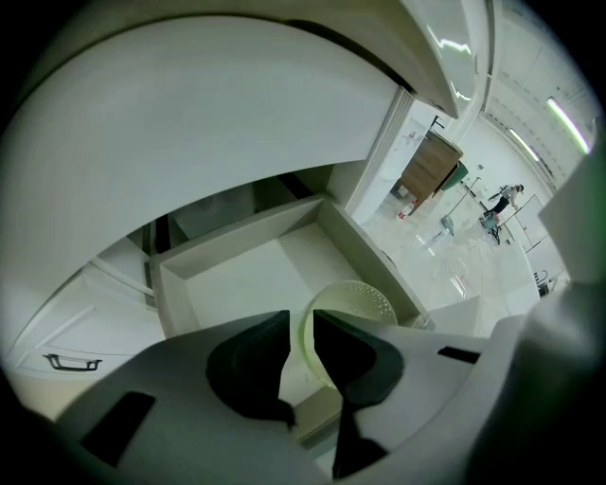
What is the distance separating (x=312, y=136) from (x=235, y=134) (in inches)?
2.19

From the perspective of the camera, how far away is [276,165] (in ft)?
0.31

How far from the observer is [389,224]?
1.10 meters

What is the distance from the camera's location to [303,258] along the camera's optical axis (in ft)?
0.70

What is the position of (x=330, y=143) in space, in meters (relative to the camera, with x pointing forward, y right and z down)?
(0.104, 0.023, -0.083)

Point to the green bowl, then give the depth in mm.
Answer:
(365,298), 127 mm

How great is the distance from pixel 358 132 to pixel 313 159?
0.05 meters

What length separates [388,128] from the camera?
11.7 cm

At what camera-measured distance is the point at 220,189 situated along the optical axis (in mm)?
81

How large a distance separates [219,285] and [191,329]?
0.06 meters

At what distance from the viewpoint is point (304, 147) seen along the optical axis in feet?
0.31

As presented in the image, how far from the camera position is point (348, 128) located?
100mm

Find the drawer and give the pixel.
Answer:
(241,238)

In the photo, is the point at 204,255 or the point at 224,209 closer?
the point at 204,255

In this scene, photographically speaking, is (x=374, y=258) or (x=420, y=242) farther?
(x=420, y=242)

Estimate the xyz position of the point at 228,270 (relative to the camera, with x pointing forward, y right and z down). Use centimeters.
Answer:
(17.9, -10.1, 3.8)

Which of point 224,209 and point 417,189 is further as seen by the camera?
point 417,189

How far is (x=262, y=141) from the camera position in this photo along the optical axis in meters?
0.07

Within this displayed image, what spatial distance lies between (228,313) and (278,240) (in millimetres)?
125
